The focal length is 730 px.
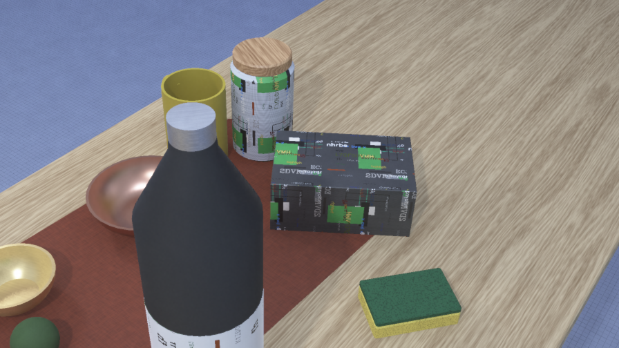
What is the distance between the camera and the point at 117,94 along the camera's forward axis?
215.6 cm

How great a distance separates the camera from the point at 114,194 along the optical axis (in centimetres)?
84.1

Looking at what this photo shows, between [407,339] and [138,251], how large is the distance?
1.058 ft

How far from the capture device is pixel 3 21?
8.119 ft

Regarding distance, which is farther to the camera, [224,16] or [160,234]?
[224,16]

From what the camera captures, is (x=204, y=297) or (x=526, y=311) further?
(x=526, y=311)

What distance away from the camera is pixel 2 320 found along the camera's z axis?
0.709 metres

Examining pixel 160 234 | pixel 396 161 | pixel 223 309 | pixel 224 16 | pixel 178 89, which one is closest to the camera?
pixel 160 234

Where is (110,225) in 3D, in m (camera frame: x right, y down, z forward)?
(-0.209, 0.054, 0.766)

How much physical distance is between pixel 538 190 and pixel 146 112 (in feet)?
1.706

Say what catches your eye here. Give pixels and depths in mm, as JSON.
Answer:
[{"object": "jar", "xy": [261, 96], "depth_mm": 849}, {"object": "box", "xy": [343, 184], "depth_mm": 784}, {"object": "bottle", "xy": [200, 242], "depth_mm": 460}, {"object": "sponge", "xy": [408, 302], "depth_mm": 714}]

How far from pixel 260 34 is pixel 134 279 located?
1818mm

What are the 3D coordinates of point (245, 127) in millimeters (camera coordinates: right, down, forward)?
(-77, -56, 882)

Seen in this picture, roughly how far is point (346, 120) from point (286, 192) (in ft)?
0.789

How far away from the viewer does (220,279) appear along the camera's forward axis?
48.0 centimetres

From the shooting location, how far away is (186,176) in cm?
45.2

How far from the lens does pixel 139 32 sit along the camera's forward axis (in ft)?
8.058

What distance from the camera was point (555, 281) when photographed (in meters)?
0.778
